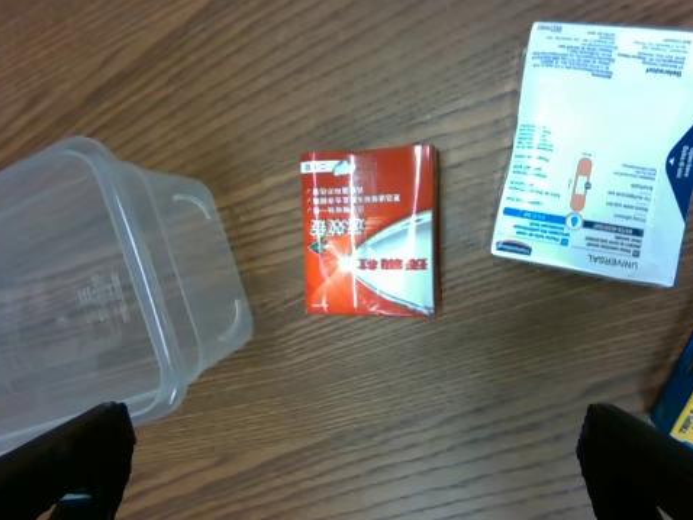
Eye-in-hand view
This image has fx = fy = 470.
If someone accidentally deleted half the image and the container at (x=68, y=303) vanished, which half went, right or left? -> left
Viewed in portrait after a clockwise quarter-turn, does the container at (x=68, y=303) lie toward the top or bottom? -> top
